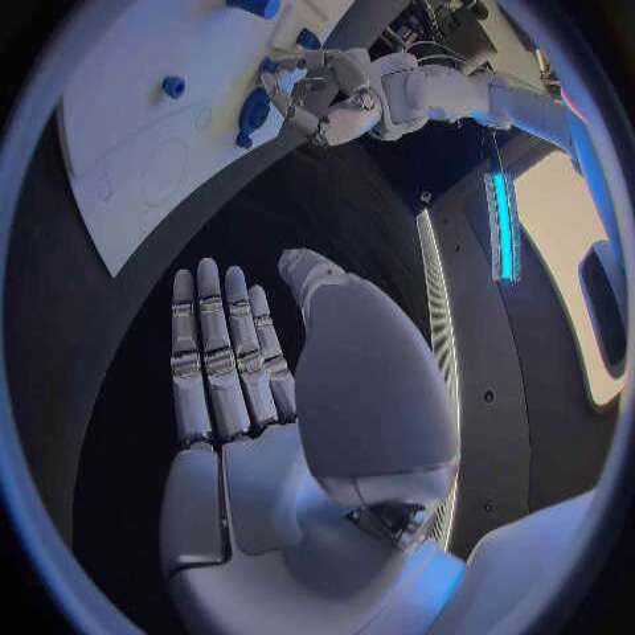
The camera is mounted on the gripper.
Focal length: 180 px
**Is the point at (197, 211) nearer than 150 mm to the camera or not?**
no

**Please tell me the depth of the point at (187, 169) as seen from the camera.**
In this image, the depth of the point at (187, 169) is roughly 155 mm.

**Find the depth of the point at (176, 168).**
The z-distance from the camera to the point at (176, 168) is 137 mm.

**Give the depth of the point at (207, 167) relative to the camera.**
From the lens, the point at (207, 167) is about 190 mm away.

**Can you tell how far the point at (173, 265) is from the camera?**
The point at (173, 265) sits 248 mm from the camera.

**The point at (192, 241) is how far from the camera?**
From the look of it, the point at (192, 241) is 275 mm from the camera.

